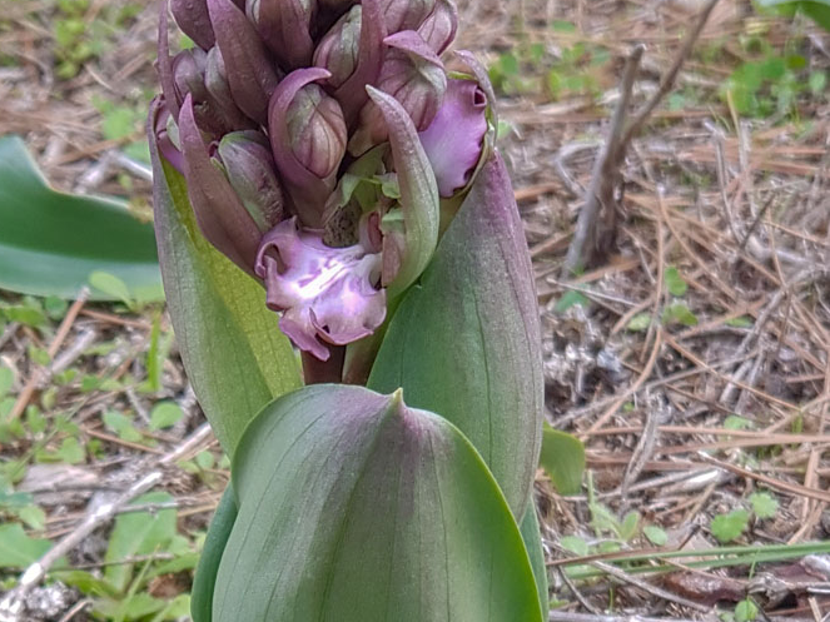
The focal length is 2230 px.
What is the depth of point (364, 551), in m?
0.428
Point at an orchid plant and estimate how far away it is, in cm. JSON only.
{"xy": [333, 592], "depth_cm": 43.5}
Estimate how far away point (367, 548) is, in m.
0.428
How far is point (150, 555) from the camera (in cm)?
66.9
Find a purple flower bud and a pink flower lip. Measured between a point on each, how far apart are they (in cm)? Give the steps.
Purple flower bud: pixel (217, 198), depth ~ 42.8 cm
Pink flower lip: pixel (322, 287), depth ~ 42.7 cm
Difference in the image plane ~ 2.6 cm
Depth difference = 42.8 - 42.7 = 0.1 cm
Distance = sqrt(difference in the image plane**2 + depth difference**2) = sqrt(2.6**2 + 0.1**2) = 2.6 cm
